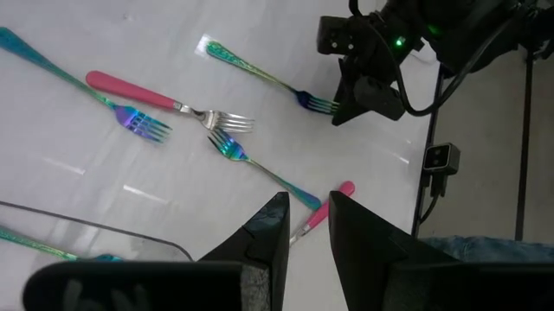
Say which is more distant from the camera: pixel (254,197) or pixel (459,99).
pixel (459,99)
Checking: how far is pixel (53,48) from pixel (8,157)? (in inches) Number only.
4.9
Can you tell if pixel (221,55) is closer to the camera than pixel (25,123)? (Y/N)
N
